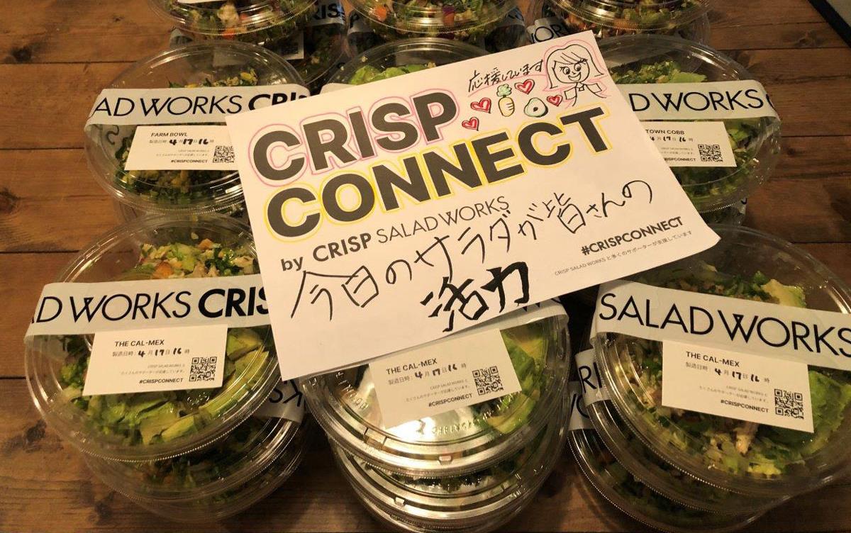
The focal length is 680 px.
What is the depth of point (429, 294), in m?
0.466
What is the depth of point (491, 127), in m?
0.534
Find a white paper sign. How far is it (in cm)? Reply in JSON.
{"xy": [452, 199], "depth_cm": 49.9}
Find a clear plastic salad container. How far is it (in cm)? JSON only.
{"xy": [457, 426], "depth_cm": 46.1}
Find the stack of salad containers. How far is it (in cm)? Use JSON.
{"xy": [173, 422], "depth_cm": 45.9}
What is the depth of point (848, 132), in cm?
73.5
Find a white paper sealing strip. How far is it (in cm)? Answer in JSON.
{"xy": [149, 304], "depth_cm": 48.6}
